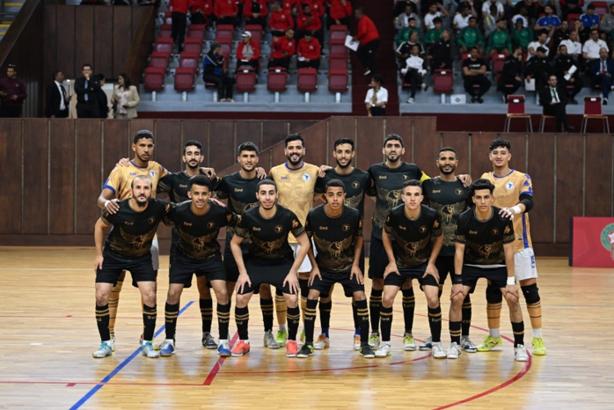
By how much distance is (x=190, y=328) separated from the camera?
923cm

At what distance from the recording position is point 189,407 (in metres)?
6.05

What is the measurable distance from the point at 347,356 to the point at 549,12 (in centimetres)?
1580

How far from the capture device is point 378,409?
6094 millimetres

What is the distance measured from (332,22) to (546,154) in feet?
23.8

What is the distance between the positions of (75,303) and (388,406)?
19.4 feet

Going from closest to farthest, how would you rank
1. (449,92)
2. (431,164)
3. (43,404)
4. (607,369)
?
(43,404), (607,369), (431,164), (449,92)

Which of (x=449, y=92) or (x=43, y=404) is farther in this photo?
(x=449, y=92)

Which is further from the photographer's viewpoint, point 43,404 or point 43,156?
point 43,156

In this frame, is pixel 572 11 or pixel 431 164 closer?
pixel 431 164

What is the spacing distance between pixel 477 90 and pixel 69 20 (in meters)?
10.6

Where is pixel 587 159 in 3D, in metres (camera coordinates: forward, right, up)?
(17.08, 5.60, 0.91)

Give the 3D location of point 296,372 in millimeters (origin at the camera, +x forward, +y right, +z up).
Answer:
(7168, -85, -1406)

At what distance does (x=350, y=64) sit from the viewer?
2114 centimetres

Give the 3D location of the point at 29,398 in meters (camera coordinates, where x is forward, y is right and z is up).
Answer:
(6.27, -2.04, -1.42)

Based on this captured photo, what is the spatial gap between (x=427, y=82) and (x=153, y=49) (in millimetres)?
6915

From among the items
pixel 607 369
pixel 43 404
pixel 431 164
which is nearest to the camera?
pixel 43 404

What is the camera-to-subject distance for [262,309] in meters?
8.42

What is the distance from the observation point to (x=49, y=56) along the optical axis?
72.1 feet

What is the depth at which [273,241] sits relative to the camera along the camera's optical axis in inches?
307

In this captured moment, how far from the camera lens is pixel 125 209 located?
762 centimetres

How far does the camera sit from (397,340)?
8.67 meters

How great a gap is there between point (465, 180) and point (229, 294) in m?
2.50
